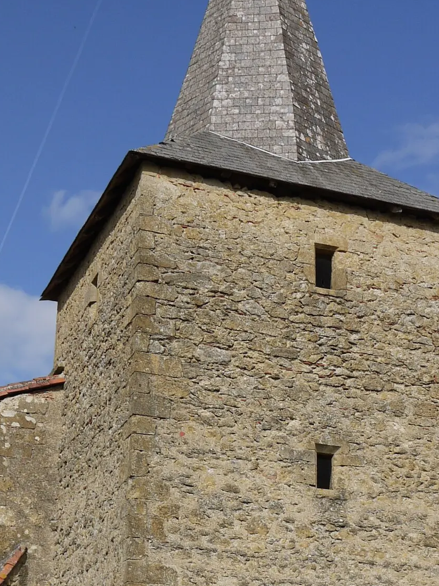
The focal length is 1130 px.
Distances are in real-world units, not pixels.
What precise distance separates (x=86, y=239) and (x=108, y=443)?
3.10 meters

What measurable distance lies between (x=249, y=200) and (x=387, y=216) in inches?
69.0

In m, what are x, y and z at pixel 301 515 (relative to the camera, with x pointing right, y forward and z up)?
(0.82, 11.13, -2.21)

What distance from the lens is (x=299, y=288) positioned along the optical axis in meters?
12.2

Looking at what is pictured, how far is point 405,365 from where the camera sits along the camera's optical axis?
12.4 meters

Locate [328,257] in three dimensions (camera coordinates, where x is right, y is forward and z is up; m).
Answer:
(1.22, 12.73, 0.38)

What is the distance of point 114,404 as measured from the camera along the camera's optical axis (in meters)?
11.5

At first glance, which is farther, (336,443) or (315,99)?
(315,99)

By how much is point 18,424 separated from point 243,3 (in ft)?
20.8

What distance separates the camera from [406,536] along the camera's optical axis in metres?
11.5

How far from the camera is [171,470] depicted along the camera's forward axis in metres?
10.7

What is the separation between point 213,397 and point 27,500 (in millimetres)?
3130

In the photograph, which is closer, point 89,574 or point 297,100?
point 89,574

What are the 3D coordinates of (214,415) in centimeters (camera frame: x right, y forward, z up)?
(-5, 1116, -120)

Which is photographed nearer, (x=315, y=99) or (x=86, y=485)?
(x=86, y=485)

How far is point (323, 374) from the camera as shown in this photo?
11900 mm

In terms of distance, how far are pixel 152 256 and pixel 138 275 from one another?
0.27 metres

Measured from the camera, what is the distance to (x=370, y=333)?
12.4m

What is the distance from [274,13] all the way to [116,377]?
602 cm

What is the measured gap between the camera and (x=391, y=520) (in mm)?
11528

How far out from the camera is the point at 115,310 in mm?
12196
